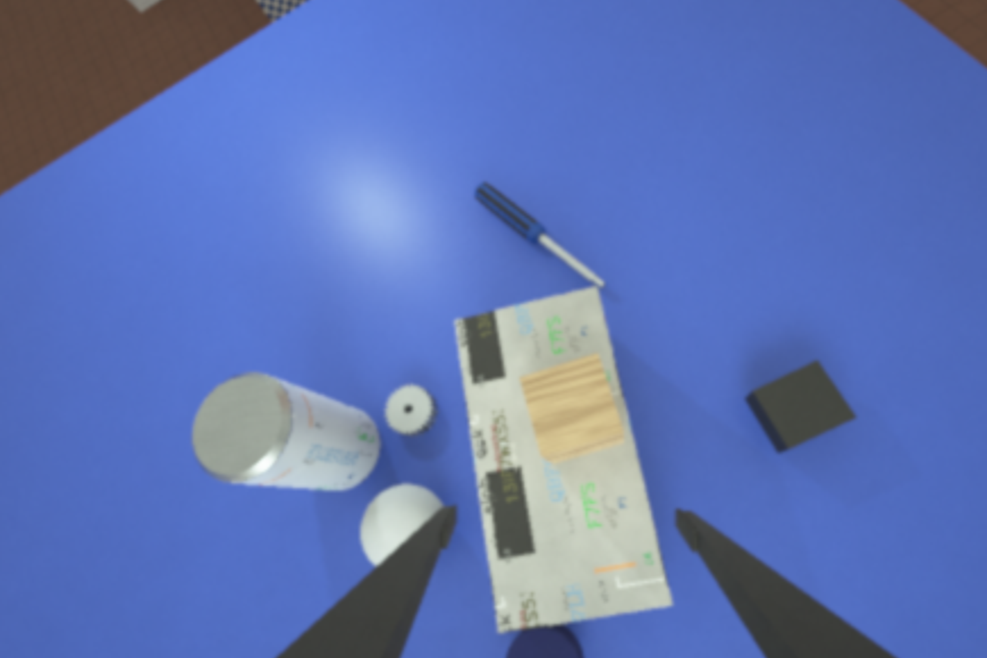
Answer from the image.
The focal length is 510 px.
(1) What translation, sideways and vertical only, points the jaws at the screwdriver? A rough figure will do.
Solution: Left: 16 millimetres / up: 130 millimetres
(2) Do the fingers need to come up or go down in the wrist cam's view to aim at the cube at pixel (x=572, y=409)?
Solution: Up
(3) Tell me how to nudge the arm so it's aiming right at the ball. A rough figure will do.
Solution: Left: 100 millimetres / down: 73 millimetres
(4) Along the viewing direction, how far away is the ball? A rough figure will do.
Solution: 333 millimetres
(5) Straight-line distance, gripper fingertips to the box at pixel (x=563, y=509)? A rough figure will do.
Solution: 145 millimetres
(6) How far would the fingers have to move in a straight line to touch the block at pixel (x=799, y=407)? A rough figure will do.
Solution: 251 millimetres
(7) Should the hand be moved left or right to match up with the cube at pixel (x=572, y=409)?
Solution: Right
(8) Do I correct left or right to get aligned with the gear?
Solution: Left
